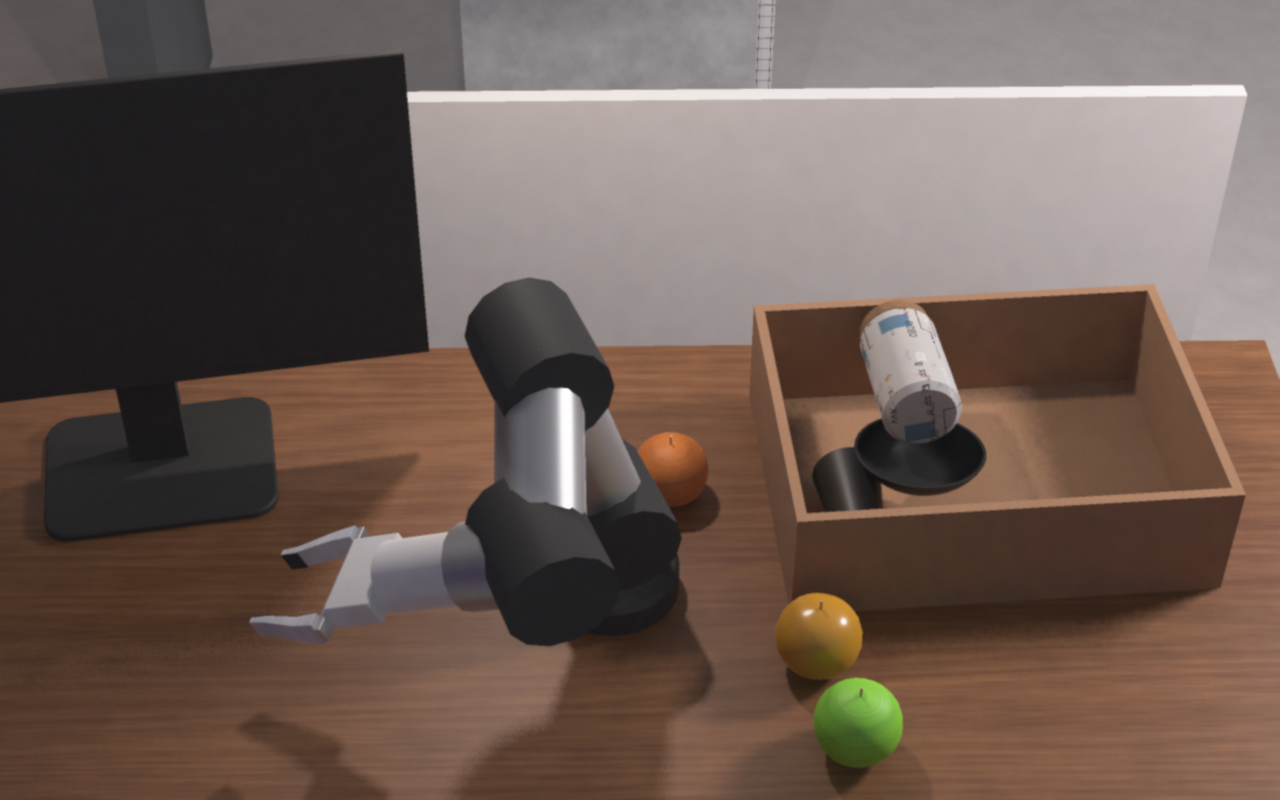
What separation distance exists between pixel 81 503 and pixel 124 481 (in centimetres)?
4.7

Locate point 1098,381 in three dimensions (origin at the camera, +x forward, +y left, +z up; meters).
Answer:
(2.135, -0.469, 0.019)

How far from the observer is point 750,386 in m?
2.10

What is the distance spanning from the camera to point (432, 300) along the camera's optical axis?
2.45m

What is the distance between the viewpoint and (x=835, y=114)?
228.6cm

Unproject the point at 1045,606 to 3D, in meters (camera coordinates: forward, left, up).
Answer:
(1.906, -0.371, -0.189)

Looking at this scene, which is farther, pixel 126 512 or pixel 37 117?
pixel 126 512

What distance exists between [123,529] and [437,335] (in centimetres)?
60.8

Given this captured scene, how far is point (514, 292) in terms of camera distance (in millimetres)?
1702

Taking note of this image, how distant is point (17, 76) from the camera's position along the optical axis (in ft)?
13.03

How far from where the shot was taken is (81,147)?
177.7cm

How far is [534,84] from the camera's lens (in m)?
3.49

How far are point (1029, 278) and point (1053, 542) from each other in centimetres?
64.5

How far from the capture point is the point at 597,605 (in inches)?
63.94

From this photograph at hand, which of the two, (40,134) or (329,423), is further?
(329,423)

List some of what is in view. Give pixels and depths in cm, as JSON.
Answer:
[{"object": "monitor", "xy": [198, 269], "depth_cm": 188.3}, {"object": "jar", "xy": [909, 372], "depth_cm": 192.5}]

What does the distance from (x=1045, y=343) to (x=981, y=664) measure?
1.287 ft

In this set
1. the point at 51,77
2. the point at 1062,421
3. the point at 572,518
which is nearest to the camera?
the point at 572,518
